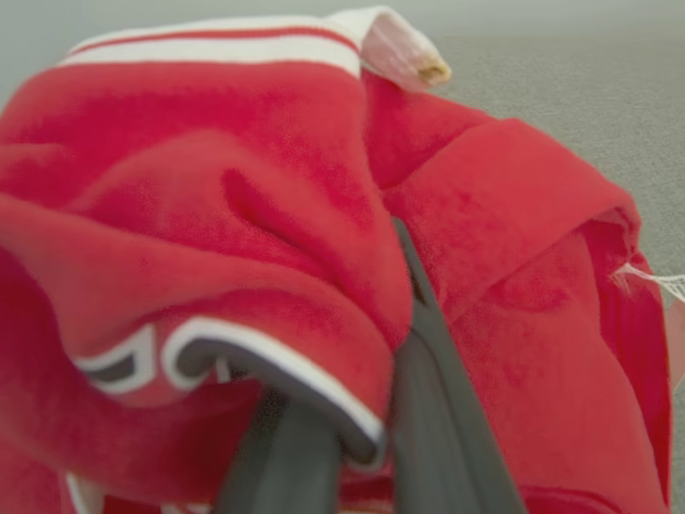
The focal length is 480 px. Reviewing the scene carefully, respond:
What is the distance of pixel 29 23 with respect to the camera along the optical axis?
50.1 cm

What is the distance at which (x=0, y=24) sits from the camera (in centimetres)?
49.5

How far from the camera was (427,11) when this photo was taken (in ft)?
1.89

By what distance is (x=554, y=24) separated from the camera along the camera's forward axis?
2.007 feet

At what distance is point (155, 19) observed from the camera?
0.53 meters

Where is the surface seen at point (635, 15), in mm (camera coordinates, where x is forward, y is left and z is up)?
(618, -392, 323)

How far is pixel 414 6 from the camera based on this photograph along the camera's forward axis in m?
0.56

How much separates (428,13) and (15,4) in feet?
1.52

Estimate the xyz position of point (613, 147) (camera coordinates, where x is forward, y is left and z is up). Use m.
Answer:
(0.293, -0.167, 0.067)

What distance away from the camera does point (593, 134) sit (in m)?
0.30

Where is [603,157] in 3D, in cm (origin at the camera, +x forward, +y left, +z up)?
(28.7, -15.6, 6.0)

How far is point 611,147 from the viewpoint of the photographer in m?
0.29

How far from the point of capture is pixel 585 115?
0.31 m
